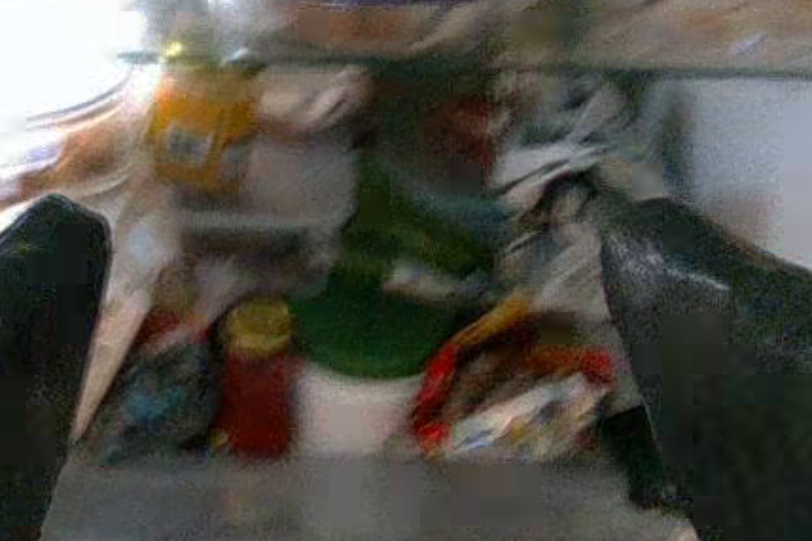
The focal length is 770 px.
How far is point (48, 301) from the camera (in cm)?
7.8
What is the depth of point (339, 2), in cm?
29.8
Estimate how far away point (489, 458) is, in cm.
43.5
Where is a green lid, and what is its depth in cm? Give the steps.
Position in the image: (360, 333)
Edge pixels: (292, 306), (432, 355)
Size in pixels = √((432 − 292)² + (355 − 306)²) = 148 px
True size ≈ 8.6 cm
Distance from the camera = focal length × true size / size in pixels = 770 × 8.6 / 148 = 44.7 cm
